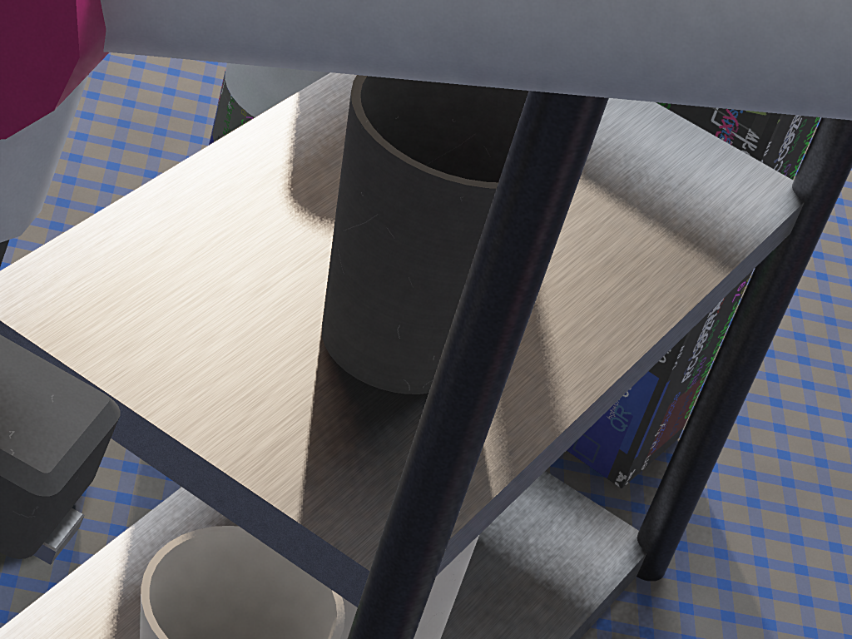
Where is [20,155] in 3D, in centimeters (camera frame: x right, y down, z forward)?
(-8.8, -3.6, 45.5)

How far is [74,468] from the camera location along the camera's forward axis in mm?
504

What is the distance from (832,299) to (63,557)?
0.491 metres

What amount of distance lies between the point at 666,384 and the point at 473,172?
306 millimetres

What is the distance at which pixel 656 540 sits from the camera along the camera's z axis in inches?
37.64

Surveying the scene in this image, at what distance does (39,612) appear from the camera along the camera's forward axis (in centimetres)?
84.8

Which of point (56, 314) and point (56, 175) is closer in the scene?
point (56, 314)

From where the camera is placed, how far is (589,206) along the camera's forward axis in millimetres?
796

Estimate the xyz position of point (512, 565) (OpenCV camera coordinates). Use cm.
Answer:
(3.9, 11.0, 93.5)

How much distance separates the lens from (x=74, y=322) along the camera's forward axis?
67.5cm

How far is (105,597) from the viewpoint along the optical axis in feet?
2.831

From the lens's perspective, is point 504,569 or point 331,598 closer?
point 331,598

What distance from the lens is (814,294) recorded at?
118.1 cm

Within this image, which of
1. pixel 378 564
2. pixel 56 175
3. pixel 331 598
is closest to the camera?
pixel 378 564

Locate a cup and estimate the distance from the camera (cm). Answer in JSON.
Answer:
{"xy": [410, 221], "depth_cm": 63.5}

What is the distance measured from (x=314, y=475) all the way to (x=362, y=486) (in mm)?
15

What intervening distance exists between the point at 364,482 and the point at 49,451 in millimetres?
168

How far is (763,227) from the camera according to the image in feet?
2.670
